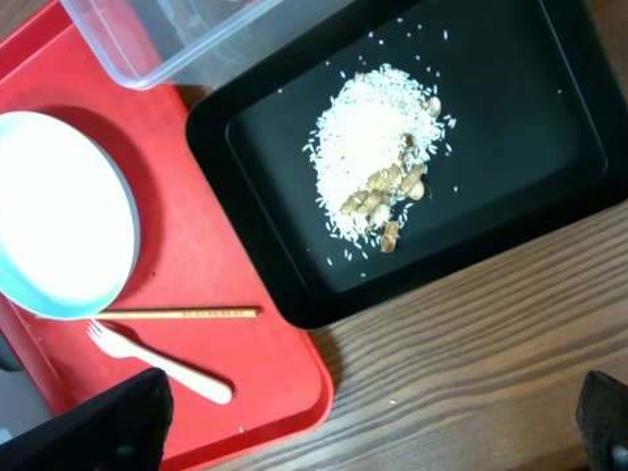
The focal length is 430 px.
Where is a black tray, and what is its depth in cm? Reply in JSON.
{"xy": [544, 164], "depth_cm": 29.8}
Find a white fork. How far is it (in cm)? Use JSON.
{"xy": [114, 344], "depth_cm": 40.6}
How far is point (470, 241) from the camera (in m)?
0.318
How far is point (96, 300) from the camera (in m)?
0.389
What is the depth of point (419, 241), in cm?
32.7
